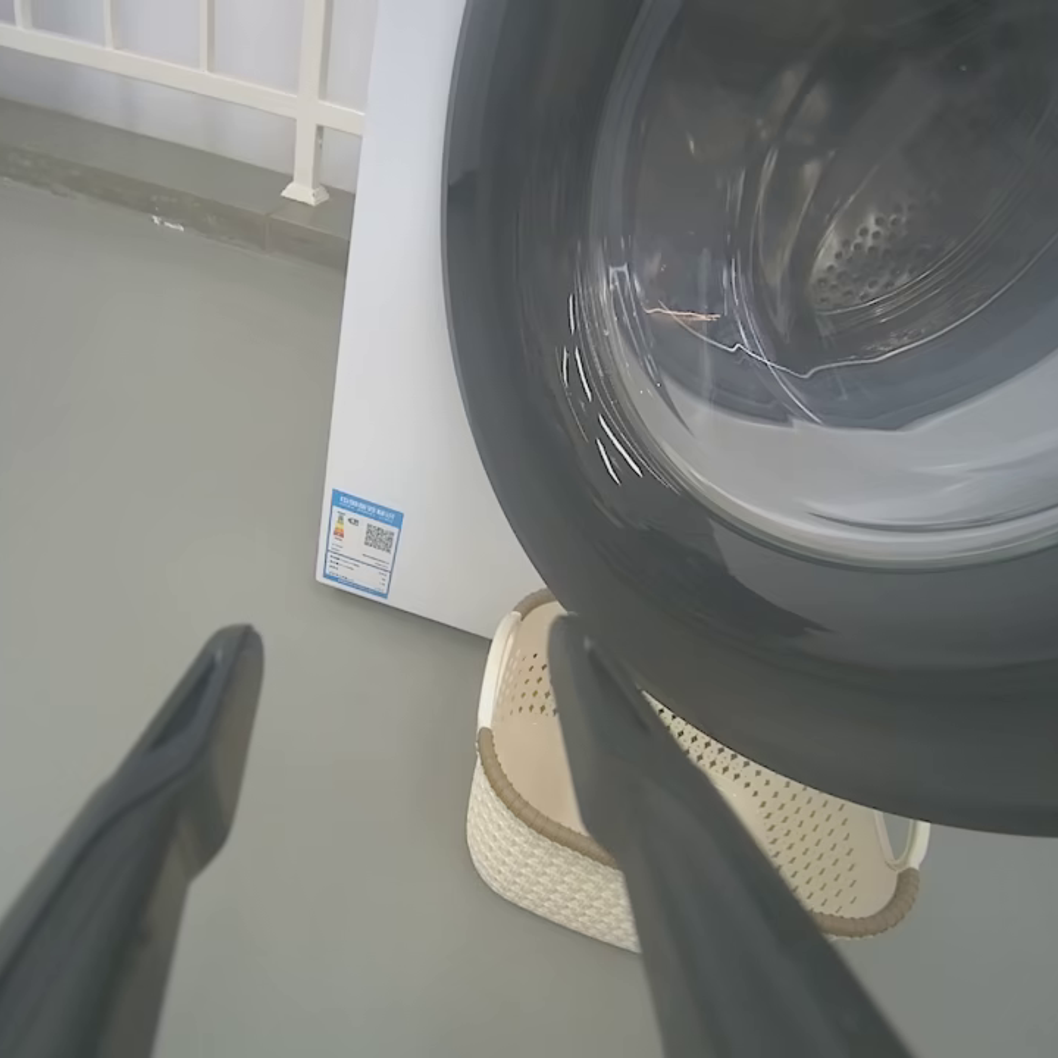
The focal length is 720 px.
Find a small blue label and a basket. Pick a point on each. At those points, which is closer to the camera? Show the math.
Small blue label: pixel (363, 523), depth: about 59.4 cm
Basket: pixel (547, 869), depth: about 41.4 cm
Compare the depths: 41.4 < 59.4
Answer: basket
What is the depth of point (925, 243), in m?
0.399
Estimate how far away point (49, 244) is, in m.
1.141
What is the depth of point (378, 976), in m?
0.425
